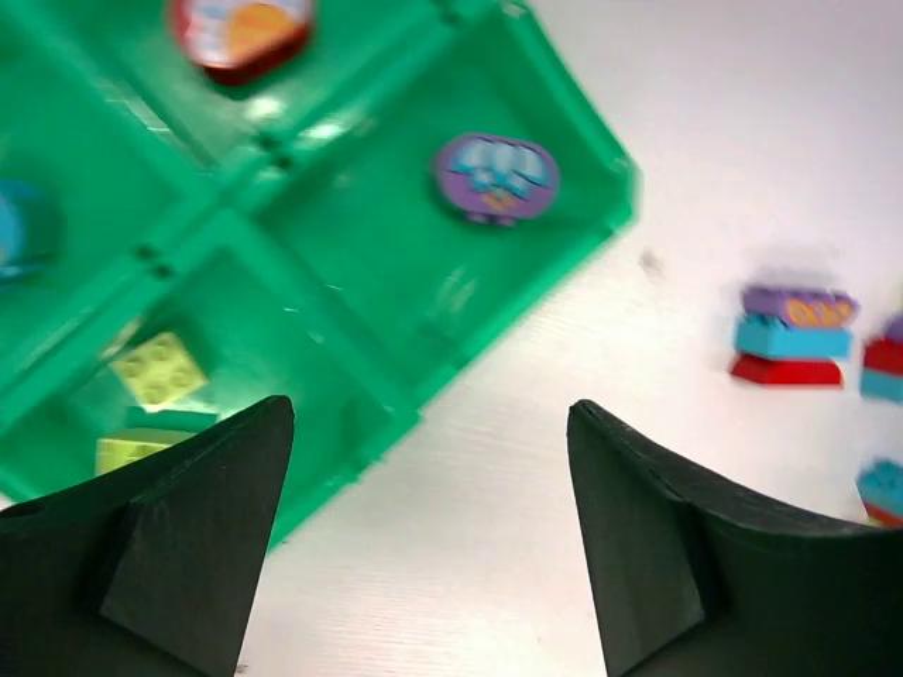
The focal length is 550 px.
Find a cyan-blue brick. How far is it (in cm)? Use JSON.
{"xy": [764, 337], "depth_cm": 34.2}
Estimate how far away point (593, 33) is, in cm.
30.9
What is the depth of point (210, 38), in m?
0.236
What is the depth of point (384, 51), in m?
0.212
